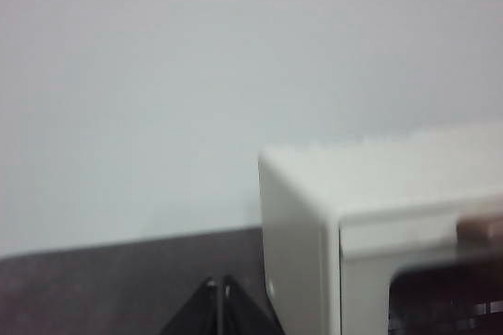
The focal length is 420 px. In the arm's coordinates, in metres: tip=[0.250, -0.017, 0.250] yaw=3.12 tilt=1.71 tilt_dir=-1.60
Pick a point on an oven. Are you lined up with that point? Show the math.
Oven: pixel (380, 262)
Spot straight below the gripper: below the image
Gap right in the image ≈ 0.095 m
Gap up in the image ≈ 0.128 m
Image right, in the arm's axes = (cos(yaw), sin(yaw)) = (cos(3.12), sin(3.12)) = (-1.000, 0.022)
Image up, in the arm's axes = (-sin(yaw), cos(yaw)) = (-0.022, -1.000)
Move = gap right * image right + gap up * image up = 0.095 * (-1.000, 0.022) + 0.128 * (-0.022, -1.000) = (-0.098, -0.126) m
Goal = tip + move = (0.250, -0.017) + (-0.098, -0.126) = (0.152, -0.143) m
Length of the move = sqrt((-0.098)^2 + (-0.126)^2) = 0.160 m
Lined up (within 0.02 m)? 0.160 >= 0.02, so no
